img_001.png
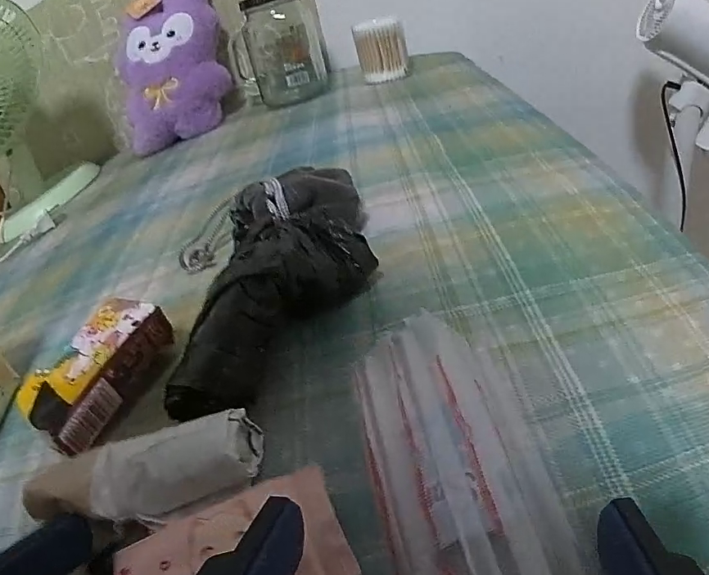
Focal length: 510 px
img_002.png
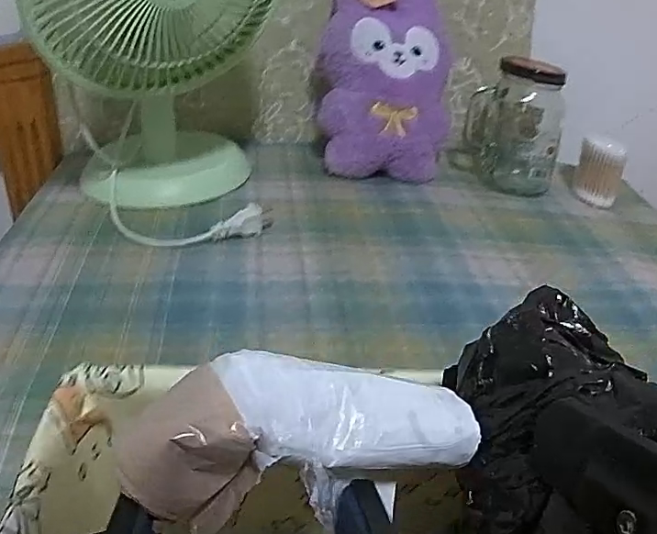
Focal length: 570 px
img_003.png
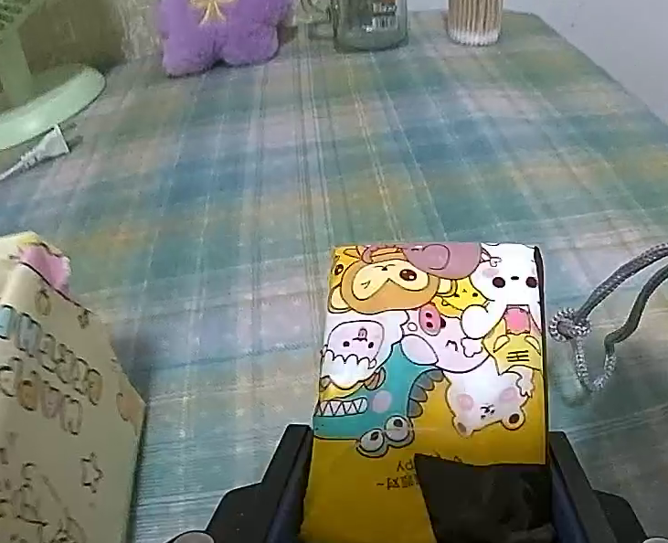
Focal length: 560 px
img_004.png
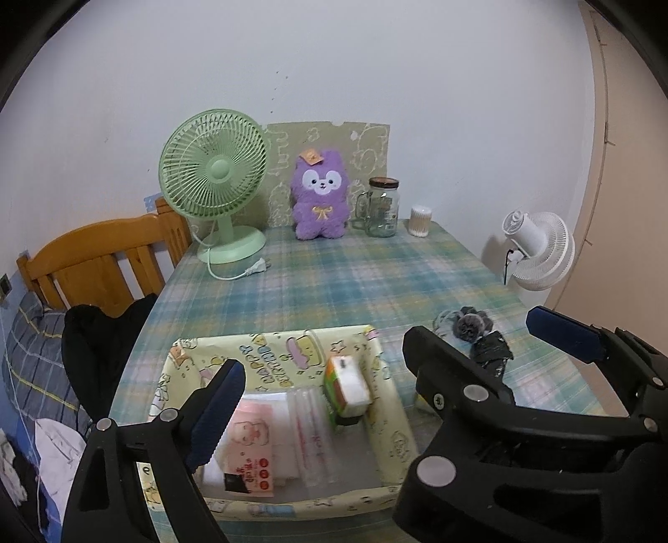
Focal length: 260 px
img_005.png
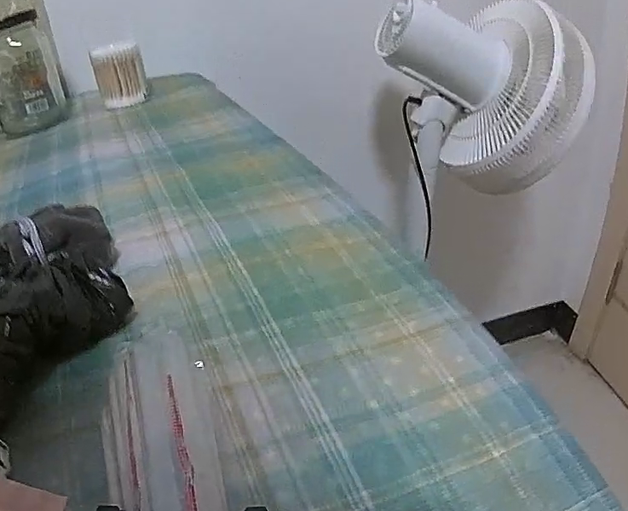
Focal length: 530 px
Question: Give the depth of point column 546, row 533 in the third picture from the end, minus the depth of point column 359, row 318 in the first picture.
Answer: -11.2 cm

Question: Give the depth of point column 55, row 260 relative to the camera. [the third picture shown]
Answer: About 17.0 cm

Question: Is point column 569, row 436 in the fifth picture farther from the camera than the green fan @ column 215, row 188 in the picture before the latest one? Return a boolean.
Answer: False

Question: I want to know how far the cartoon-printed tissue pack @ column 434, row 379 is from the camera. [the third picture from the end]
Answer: About 10.9 cm

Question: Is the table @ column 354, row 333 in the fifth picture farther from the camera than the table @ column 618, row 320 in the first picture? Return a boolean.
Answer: True

